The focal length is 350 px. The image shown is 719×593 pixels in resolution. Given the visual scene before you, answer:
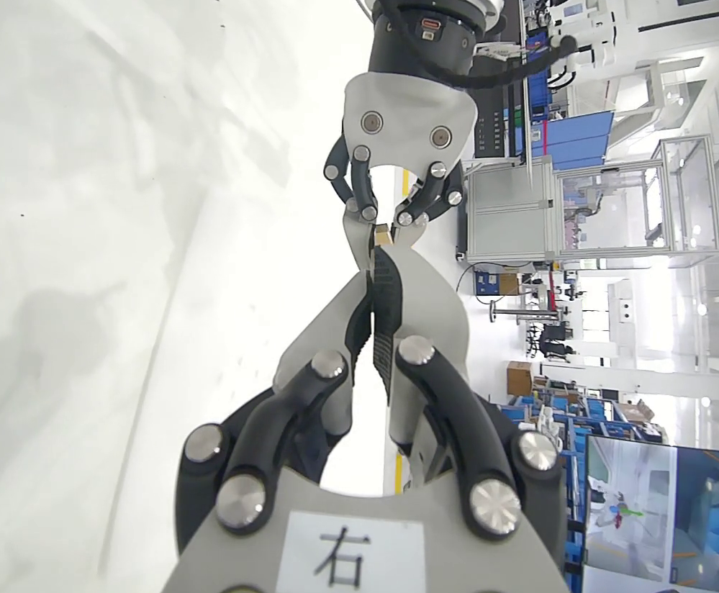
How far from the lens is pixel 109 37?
211 millimetres

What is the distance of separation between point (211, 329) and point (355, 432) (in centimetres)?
27.2

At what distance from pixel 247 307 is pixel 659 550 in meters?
2.53

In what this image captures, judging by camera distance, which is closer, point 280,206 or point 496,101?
point 280,206

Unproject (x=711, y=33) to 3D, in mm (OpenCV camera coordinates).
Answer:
(5054, -3735, 4157)

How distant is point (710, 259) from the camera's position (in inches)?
114.30

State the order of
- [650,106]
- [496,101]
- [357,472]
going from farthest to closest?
[650,106] > [496,101] > [357,472]

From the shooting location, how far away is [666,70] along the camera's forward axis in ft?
16.27

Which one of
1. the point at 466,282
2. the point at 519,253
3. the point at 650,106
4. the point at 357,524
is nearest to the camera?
the point at 357,524

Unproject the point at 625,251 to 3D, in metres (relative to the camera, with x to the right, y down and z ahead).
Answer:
(2.340, -0.385, 2.920)

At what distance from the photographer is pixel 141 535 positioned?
24.3 cm

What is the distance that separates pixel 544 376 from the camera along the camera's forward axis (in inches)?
254.07

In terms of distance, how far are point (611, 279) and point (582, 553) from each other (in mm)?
5390

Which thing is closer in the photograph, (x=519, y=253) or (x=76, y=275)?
(x=76, y=275)

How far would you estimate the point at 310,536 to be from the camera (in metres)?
0.06

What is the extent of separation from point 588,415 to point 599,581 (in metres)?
4.79

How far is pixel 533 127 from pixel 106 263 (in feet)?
11.89

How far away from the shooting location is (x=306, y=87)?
14.84 inches

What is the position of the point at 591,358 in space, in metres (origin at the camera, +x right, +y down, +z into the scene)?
(4.154, 1.122, 6.084)

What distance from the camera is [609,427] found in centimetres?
519.8

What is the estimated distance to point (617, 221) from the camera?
317.1 cm

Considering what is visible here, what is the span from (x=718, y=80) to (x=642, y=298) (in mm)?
3600
